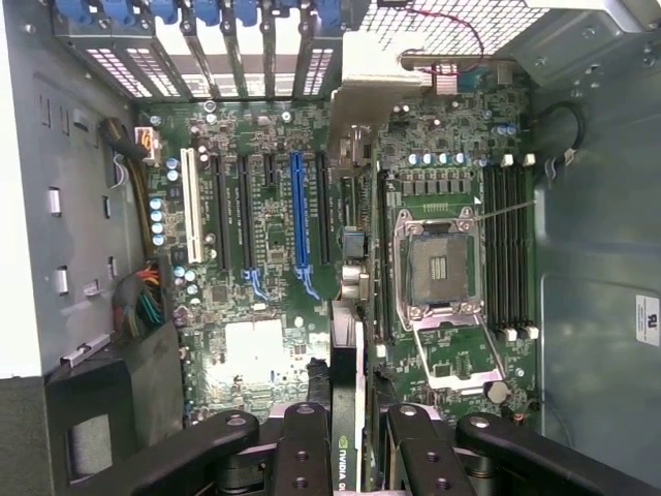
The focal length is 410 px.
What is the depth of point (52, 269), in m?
0.188
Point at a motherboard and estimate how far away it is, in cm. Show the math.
Location: (260, 219)
Edge pixels: (172, 270), (533, 250)
Size in the image = sqrt((533 - 172)**2 + (270 - 250)**2) = 362 px
Real size ~ 30.5 cm
Distance from the camera = focal length * real size / size in the image = 410 * 30.5 / 362 = 34.5 cm
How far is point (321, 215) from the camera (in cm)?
32.7
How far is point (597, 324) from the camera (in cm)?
29.4
